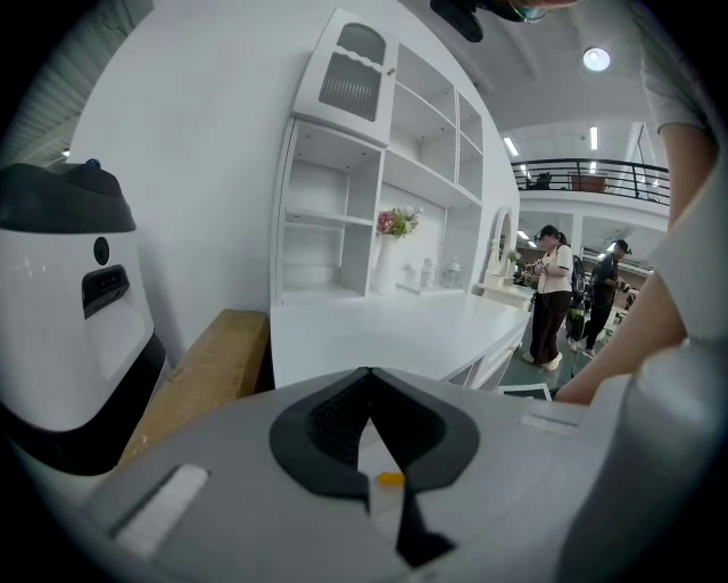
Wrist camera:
Q: What's the length of the vector from the spot at (470, 198) to the spot at (422, 322)? (Unit: mm) Answer in JSON.
A: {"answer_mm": 722}
Q: farther from camera: the spot at (363, 152) or the spot at (365, 327)? Answer in JSON.
A: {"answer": "spot at (363, 152)"}
Q: For this image, is the camera closer to the spot at (424, 157) or not, when compared with the spot at (251, 257)? Answer in JSON.
A: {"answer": false}
Q: Check whether the distance from the camera to the spot at (422, 322) exceeds 790 millimetres. Answer in JSON.
A: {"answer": false}
Q: quick q: the spot at (413, 241) under 500 millimetres from the cam? Answer in JSON.
A: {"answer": false}
Q: In this picture, how far from the camera is the spot at (470, 198)? (Unit: mm) Answer in JSON.
A: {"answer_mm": 727}
